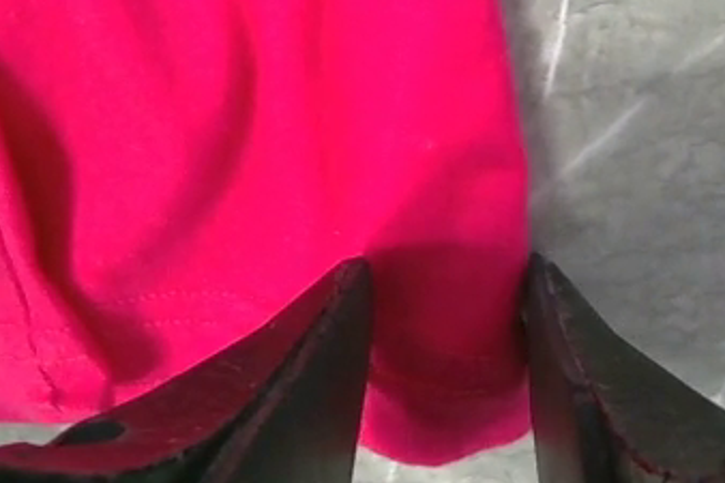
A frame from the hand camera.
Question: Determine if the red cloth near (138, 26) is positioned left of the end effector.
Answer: Yes

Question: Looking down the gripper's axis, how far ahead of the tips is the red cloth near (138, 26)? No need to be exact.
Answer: 2 cm ahead.

